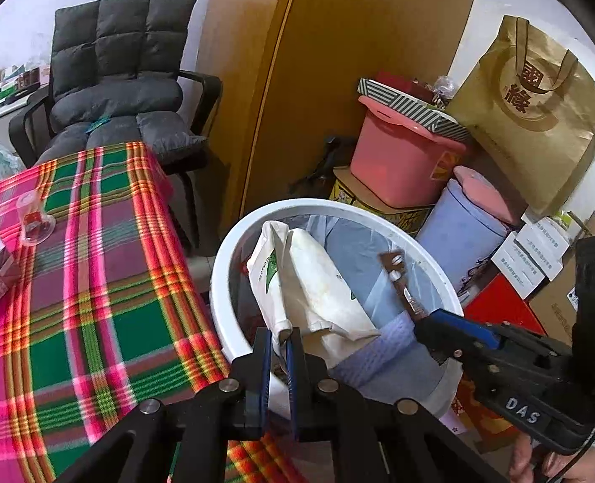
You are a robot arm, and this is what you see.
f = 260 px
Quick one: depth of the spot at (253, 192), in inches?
The camera is 23.7 inches from the spot at (253, 192).
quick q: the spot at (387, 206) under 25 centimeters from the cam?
no
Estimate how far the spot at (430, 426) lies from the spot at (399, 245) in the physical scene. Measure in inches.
The distance is about 10.1 inches.
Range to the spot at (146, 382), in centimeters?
The camera is 11.2 centimeters from the spot at (146, 382).
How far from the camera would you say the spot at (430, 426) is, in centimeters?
The camera is 5.2 centimeters from the spot at (430, 426).
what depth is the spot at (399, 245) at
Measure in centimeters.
I'd say 28.9 centimeters.
